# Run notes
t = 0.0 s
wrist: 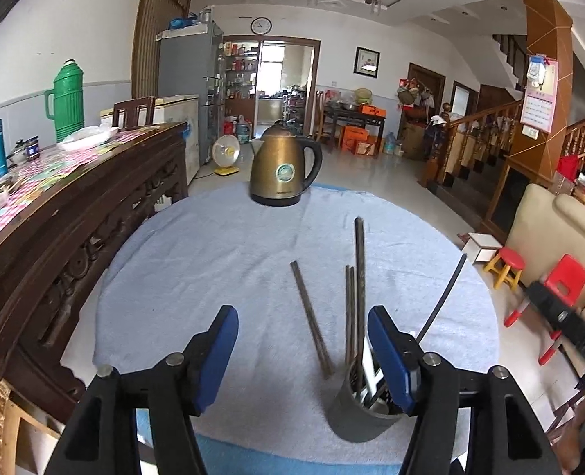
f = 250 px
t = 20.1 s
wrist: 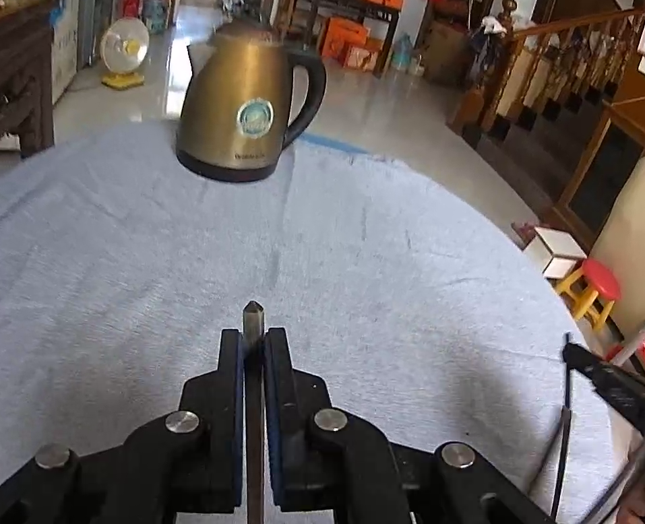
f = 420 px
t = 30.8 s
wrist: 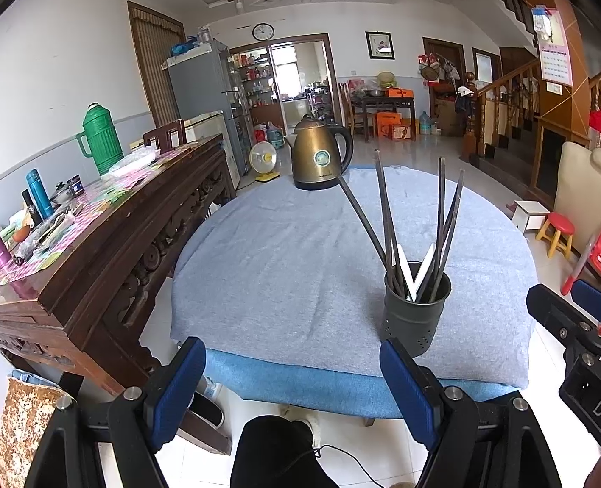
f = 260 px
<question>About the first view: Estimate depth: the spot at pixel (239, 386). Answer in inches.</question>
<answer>10.8</answer>
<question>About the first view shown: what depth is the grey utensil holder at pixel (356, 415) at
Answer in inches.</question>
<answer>7.0</answer>
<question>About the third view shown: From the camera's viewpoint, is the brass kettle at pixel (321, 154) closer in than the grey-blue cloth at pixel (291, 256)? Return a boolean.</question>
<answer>false</answer>
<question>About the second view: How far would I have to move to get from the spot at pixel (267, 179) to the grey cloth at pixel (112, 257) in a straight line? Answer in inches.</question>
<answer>10.7</answer>
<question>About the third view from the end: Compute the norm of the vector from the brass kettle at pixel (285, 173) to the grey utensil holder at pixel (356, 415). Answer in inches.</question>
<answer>23.2</answer>
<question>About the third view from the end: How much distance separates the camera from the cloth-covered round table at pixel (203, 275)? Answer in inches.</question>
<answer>17.4</answer>
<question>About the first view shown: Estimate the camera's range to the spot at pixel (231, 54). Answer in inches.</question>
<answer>138.0</answer>
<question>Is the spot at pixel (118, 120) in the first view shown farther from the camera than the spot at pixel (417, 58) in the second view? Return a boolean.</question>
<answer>false</answer>
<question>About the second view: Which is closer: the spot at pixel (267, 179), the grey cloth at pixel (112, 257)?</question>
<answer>grey cloth at pixel (112, 257)</answer>
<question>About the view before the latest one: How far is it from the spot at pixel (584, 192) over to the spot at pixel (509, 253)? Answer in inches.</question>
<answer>76.1</answer>
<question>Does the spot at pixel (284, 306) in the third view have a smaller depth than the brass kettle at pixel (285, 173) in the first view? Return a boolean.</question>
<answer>true</answer>
